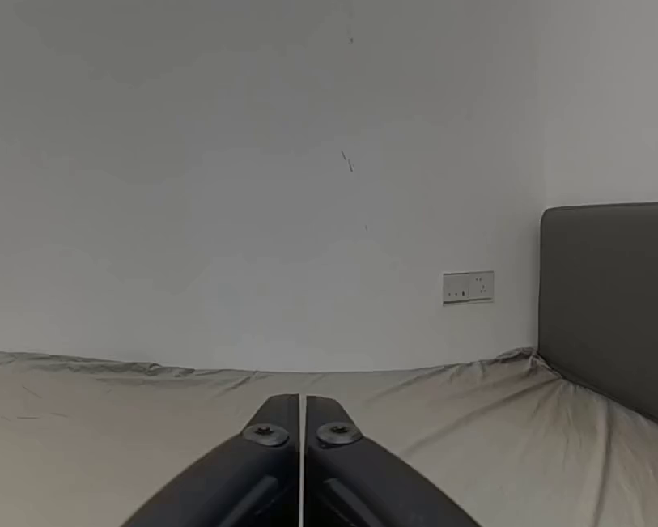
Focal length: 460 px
**What is the depth value of the spot at [641, 487]?
A. 332 mm
B. 466 mm
C. 921 mm
D. 656 mm**
D.

**Find which of the spot at [627, 439] and the spot at [133, 406] lies farther from the camera.
A. the spot at [133, 406]
B. the spot at [627, 439]**
A.

**What's the distance to the spot at [634, 19] from the camera position?
A. 1482 mm
B. 543 mm
C. 897 mm
D. 2447 mm**
C.

